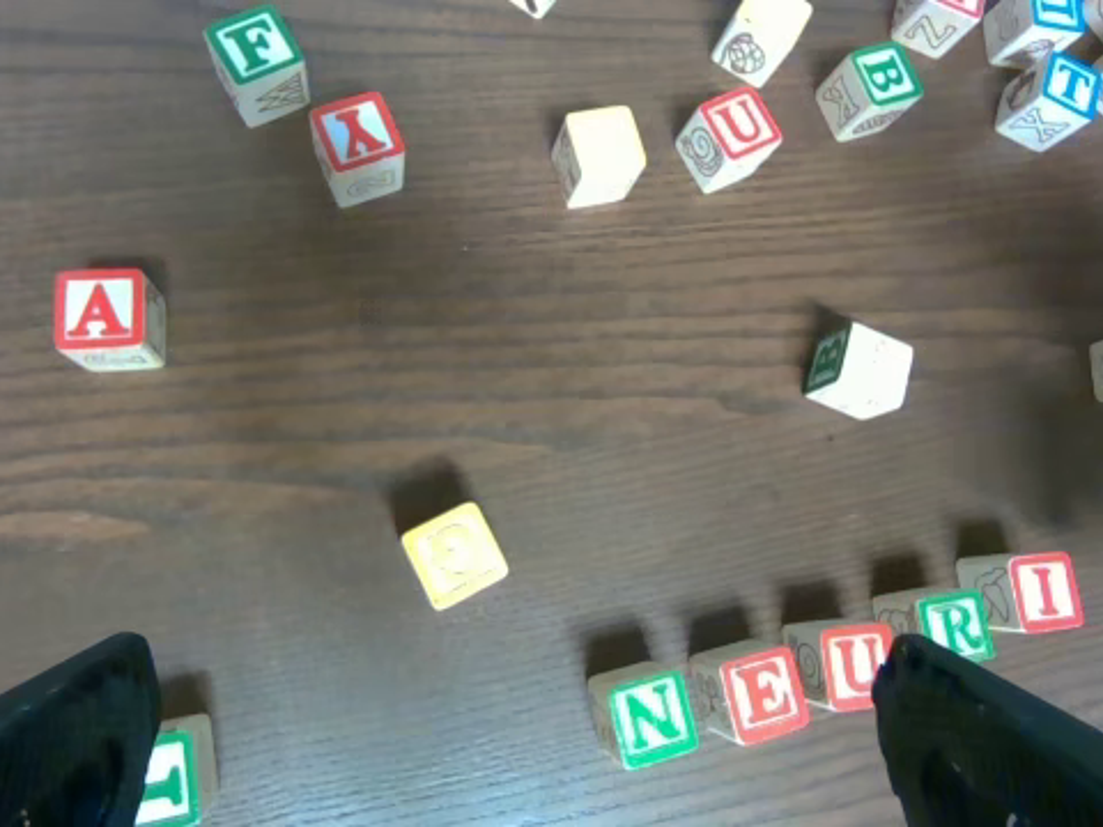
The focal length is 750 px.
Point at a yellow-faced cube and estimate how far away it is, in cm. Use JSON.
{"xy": [456, 559], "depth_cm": 27.0}
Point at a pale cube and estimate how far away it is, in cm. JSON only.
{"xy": [600, 159], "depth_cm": 31.1}
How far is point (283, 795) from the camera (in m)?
0.272
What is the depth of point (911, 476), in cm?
34.1
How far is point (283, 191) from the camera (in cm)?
31.9
